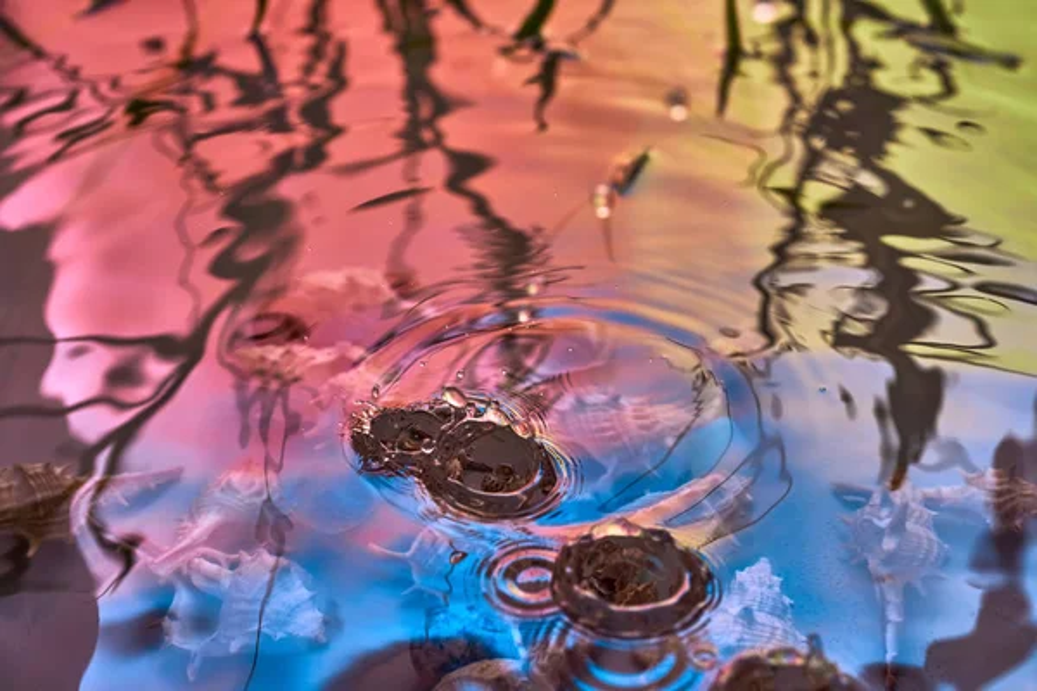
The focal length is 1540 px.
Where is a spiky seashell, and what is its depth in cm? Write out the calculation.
Position in the image: (896, 550)
Opposite edges: (896, 491), (896, 655)
Size in the image = 655 - 491 = 164 px
True size ~ 7.0 cm
Depth = focal length * true size / size in the image = 1540 * 7.0 / 164 = 65.7 cm
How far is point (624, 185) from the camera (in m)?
0.845
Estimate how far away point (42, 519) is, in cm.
65.9
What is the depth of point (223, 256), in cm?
79.1
